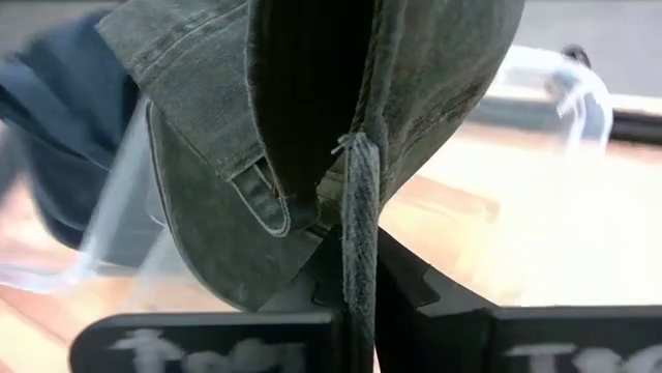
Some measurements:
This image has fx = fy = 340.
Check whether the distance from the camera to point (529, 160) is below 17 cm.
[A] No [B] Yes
[A]
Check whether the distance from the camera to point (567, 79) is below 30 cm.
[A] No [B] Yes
[B]
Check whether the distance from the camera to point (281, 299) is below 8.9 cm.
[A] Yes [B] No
[A]
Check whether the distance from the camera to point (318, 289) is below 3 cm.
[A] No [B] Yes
[A]
